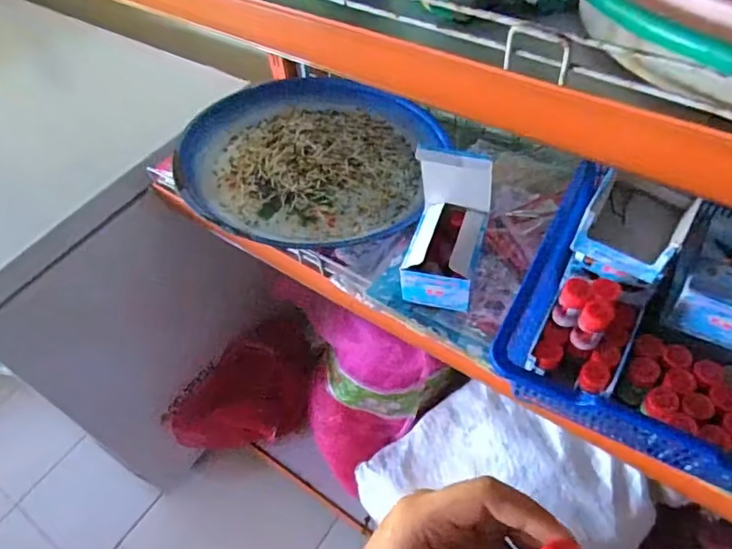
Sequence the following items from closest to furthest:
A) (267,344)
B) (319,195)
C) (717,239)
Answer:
(717,239) → (319,195) → (267,344)

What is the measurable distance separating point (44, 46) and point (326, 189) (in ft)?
3.956

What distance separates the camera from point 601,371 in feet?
1.587

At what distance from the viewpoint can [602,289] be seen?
474 millimetres

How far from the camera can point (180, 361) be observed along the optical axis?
119.2 cm

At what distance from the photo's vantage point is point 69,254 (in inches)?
33.30

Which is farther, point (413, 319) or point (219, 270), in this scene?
point (219, 270)

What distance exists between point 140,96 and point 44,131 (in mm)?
318

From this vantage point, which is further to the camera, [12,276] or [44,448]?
[44,448]

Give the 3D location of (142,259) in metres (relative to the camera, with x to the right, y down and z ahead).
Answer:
(-0.415, -0.027, 0.992)

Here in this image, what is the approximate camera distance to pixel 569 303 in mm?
481

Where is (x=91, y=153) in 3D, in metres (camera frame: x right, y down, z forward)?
(-0.950, -0.420, 1.845)

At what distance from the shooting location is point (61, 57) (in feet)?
4.975

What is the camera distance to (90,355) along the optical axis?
1006 millimetres

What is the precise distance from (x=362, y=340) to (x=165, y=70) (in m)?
1.343

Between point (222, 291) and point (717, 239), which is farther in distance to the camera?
point (222, 291)

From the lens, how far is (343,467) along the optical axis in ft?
3.665

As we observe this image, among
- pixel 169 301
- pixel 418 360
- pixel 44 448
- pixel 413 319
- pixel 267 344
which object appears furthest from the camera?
pixel 44 448

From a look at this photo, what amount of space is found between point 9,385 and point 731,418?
1.725 meters

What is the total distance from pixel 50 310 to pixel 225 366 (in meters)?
0.462

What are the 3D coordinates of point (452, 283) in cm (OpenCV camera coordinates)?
(9.1, 1.0, 56.1)

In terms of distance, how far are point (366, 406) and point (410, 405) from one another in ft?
0.274

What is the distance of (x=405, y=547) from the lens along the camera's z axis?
0.843ft
